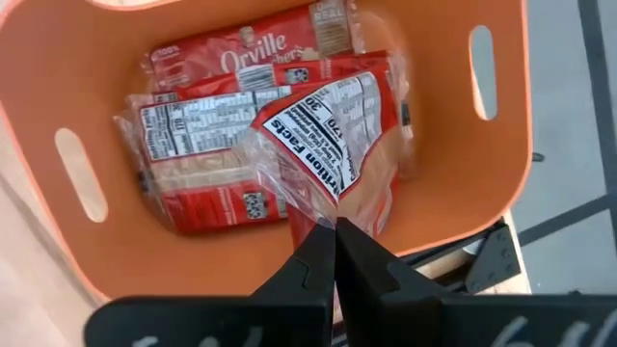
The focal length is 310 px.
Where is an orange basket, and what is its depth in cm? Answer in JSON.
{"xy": [75, 42], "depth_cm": 18.1}
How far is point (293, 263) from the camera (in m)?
0.071
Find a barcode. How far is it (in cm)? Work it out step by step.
Location: (255, 76)
Opposite edges: (238, 79), (273, 74)
Size in the image = √((273 − 238)² + (79 − 74)²) = 35 px
Physical size ≈ 2.6 cm
Depth = focal length × physical size ÷ size in the image = 310 × 2.6 ÷ 35 = 23.0 cm
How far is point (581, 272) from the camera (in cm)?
151.9
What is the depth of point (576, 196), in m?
1.417
